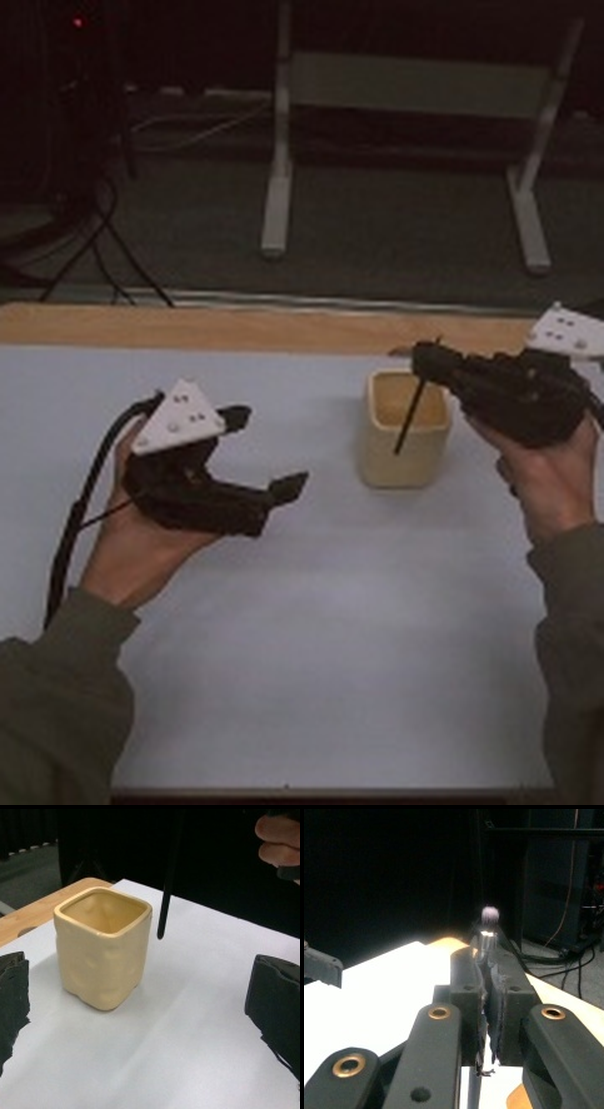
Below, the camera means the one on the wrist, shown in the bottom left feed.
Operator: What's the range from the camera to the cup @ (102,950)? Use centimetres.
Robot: 25 cm
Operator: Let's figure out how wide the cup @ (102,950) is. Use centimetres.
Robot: 10 cm
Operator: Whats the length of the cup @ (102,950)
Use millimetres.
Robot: 136 mm
